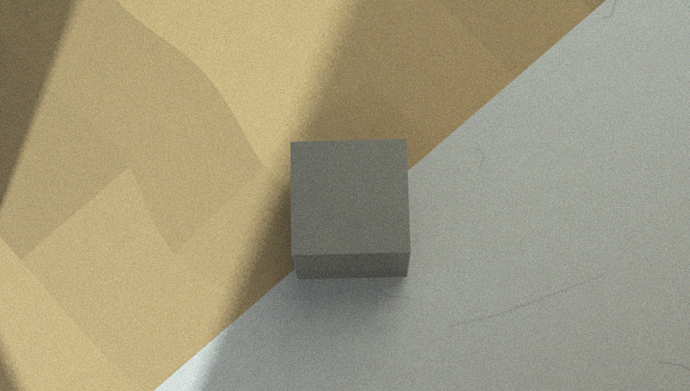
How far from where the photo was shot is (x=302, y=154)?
416 mm

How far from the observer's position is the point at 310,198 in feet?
1.352

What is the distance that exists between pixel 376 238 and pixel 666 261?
115mm

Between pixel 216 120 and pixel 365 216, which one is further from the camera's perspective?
pixel 216 120

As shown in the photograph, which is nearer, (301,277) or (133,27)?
(301,277)

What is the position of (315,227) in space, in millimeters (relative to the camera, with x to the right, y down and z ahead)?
(-10, 11, 409)

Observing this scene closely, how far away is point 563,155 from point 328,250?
4.21 inches

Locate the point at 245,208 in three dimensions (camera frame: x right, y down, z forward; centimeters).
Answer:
(-3.8, 0.5, 45.4)

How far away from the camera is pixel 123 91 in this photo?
1.533ft

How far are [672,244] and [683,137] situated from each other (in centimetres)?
4.2

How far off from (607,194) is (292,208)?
4.86 inches

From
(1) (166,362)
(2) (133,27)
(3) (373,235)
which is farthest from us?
(2) (133,27)

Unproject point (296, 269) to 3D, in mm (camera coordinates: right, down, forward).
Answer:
(-17, 26, 428)

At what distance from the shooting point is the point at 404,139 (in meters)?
0.417

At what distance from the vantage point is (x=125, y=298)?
44.5 centimetres

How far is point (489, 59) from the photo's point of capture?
468mm

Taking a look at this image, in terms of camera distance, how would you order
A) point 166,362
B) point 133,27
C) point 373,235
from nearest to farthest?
point 373,235 → point 166,362 → point 133,27

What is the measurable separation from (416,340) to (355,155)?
0.074 meters

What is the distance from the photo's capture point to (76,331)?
0.442m

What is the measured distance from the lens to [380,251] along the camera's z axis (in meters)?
0.407

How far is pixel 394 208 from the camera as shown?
0.411 metres
